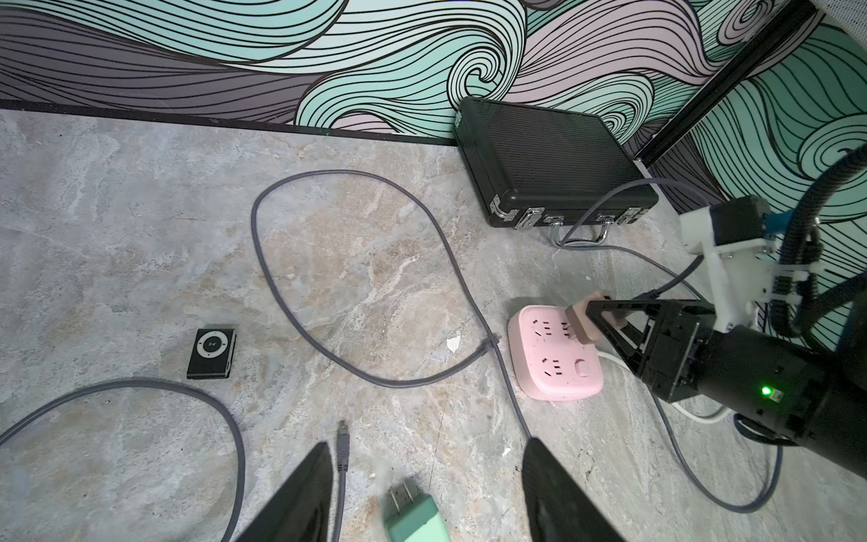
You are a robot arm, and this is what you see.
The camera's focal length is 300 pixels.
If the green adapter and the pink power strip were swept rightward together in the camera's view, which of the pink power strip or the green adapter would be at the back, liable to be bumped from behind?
the green adapter

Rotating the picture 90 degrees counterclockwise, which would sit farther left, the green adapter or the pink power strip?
the pink power strip

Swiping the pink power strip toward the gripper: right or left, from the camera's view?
left

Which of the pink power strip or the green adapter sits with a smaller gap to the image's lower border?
the green adapter

